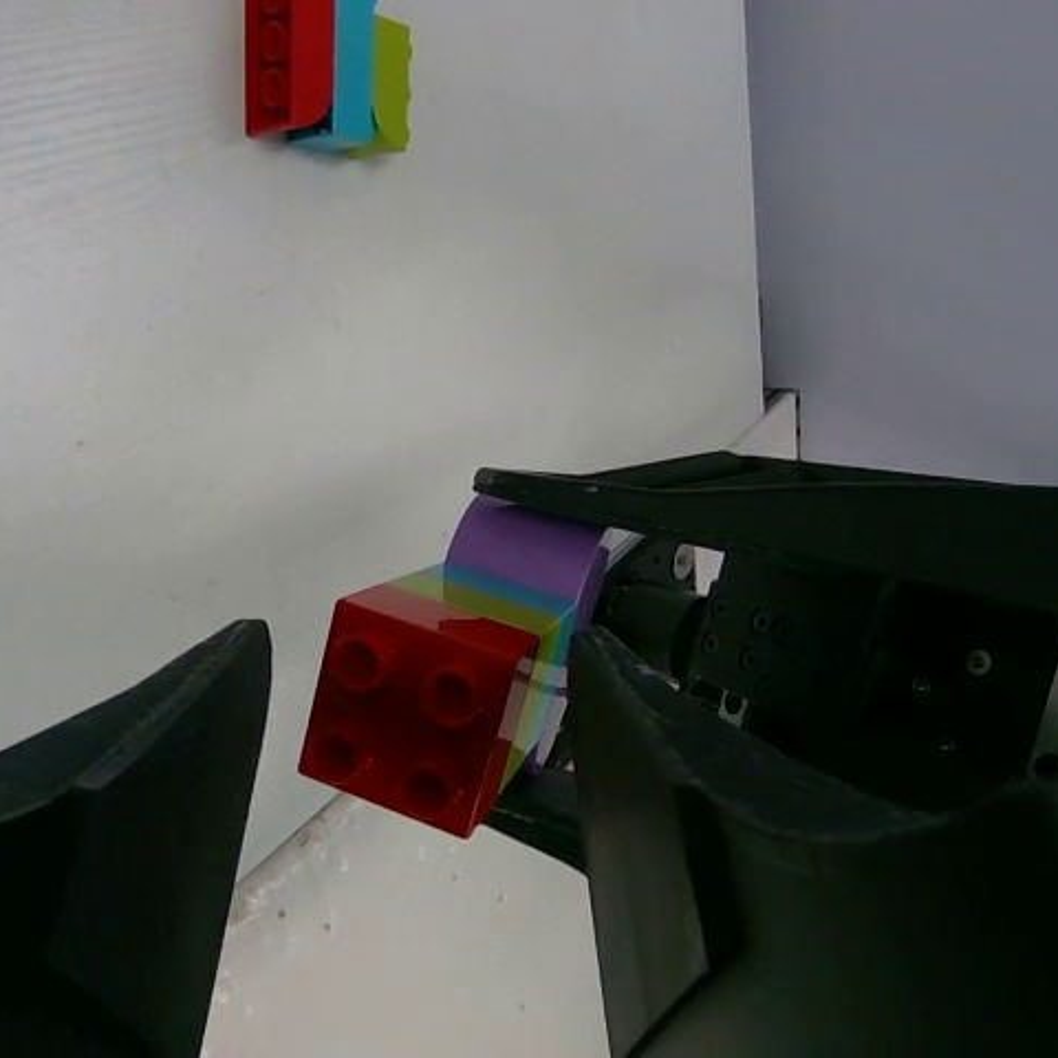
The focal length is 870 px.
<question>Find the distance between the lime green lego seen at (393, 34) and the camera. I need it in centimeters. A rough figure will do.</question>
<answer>34 cm</answer>
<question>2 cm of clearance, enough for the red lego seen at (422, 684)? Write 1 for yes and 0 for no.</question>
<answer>0</answer>
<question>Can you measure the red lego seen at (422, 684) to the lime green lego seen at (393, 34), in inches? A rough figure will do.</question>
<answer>12 in</answer>
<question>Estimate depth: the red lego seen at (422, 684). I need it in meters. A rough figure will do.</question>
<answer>0.13 m</answer>
